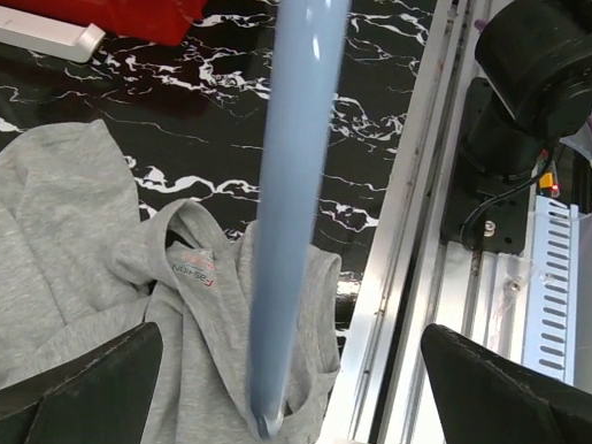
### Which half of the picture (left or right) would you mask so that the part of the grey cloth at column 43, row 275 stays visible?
right

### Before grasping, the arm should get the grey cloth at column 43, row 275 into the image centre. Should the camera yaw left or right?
left

